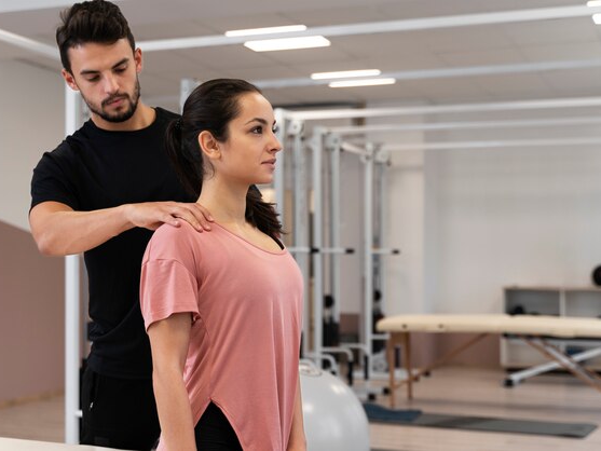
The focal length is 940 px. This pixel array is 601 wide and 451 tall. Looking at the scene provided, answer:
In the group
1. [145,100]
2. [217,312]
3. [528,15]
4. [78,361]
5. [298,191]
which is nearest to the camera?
[217,312]

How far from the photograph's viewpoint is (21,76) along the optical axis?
6.50m

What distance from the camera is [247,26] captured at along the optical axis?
5.53 metres

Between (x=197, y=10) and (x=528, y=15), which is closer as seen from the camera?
(x=528, y=15)

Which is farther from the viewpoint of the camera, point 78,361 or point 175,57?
point 175,57

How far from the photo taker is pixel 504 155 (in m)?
8.40

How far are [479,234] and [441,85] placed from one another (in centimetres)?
164

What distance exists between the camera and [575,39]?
588 cm

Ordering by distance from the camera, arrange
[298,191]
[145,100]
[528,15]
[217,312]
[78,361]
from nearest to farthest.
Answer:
[217,312] < [528,15] < [78,361] < [298,191] < [145,100]

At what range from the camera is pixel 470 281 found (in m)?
8.51

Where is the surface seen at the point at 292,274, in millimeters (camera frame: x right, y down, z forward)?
(-11, 73, 1391)

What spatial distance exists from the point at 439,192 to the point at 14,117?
395cm

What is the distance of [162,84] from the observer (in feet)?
24.4

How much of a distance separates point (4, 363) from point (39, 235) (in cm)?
512

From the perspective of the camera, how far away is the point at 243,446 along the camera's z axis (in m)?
1.31

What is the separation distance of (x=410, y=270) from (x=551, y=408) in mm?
2270

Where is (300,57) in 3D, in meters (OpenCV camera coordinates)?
(0.00, -1.14, 6.36)

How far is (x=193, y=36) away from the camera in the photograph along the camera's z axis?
5.81 meters

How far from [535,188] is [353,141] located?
170cm

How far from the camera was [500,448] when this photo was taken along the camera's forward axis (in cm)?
495

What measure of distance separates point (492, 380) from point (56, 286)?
11.5 ft

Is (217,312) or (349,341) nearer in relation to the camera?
(217,312)

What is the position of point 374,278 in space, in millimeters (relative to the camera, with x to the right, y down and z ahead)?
(617, 442, 7770)
